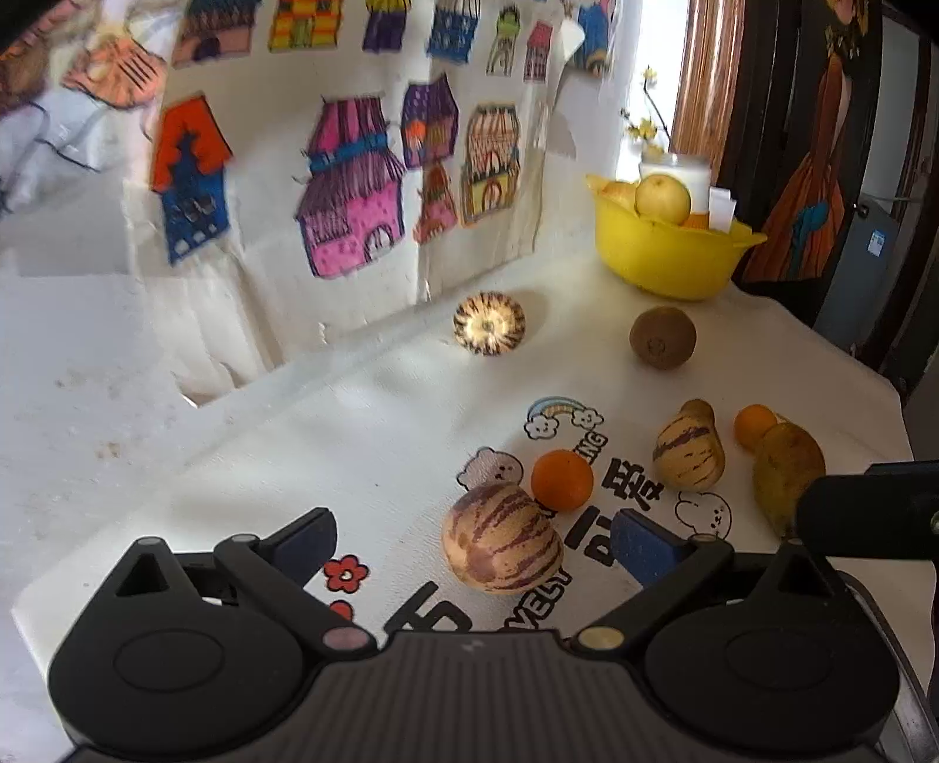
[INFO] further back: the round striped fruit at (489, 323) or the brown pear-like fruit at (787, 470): The round striped fruit.
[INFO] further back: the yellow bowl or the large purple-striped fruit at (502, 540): The yellow bowl.
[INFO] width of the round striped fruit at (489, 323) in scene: 5.2 cm.
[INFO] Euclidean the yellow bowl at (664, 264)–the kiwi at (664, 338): 13.3 cm.
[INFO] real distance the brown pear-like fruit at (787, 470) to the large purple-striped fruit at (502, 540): 18.2 cm.
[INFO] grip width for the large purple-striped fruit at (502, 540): 4.6 cm.
